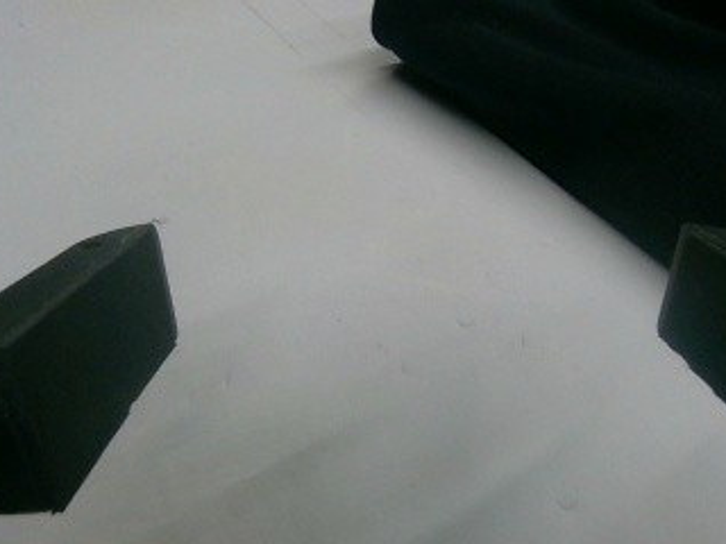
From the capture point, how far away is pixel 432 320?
143 mm

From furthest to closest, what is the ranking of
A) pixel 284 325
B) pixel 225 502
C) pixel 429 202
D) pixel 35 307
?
1. pixel 429 202
2. pixel 284 325
3. pixel 225 502
4. pixel 35 307

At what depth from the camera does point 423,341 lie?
0.456ft

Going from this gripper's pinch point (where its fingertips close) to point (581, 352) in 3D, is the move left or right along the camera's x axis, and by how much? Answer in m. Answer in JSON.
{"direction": "right", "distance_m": 0.052}

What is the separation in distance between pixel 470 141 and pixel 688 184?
82mm

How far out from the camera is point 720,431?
0.125 metres

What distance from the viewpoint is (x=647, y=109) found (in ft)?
0.538

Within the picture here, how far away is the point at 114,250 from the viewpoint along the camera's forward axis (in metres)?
0.077

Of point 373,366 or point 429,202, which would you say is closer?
point 373,366

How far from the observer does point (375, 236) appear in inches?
6.44

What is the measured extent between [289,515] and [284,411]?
0.024 m

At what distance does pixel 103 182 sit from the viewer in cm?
17.7

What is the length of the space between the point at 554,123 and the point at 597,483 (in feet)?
0.428

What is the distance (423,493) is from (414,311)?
0.051 meters

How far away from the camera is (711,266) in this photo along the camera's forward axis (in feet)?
0.243

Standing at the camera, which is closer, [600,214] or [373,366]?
[373,366]

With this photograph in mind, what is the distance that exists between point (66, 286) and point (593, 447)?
0.119m

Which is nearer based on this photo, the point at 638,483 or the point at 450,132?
the point at 638,483

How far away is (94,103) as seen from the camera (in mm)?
209

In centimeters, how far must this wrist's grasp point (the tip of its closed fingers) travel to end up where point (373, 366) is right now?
4.1

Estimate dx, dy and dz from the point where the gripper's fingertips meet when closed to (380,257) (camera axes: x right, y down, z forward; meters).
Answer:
(-0.006, 0.000, 0.051)

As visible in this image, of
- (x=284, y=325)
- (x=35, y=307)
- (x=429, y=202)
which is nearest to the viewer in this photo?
(x=35, y=307)

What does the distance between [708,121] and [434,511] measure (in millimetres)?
149

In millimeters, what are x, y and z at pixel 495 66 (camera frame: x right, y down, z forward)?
(54, -84, 197)

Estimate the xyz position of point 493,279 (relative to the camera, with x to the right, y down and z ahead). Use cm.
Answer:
(4.2, 0.3, 15.4)

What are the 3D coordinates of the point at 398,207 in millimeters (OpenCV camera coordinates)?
(13, -23, 173)

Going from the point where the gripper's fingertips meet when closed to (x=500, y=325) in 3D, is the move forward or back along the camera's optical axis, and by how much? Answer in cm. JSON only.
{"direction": "forward", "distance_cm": 3.6}
